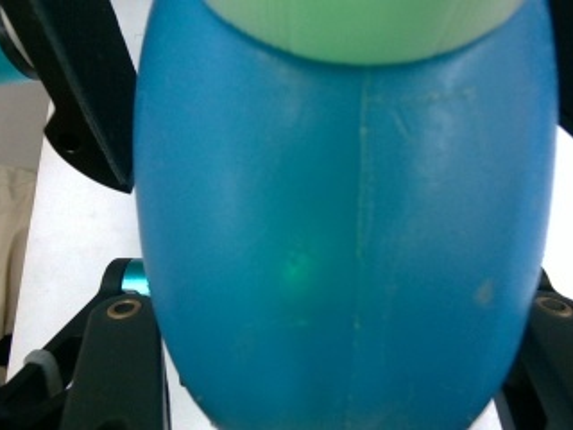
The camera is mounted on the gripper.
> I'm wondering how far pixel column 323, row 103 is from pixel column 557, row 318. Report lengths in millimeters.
50 mm
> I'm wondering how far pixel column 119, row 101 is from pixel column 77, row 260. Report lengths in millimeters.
188 mm
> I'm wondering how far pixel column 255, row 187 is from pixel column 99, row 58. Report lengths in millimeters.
40 mm
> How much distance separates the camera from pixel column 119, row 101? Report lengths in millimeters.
67 mm
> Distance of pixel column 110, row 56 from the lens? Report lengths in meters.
0.064 m
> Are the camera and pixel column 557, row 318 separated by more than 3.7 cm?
Yep
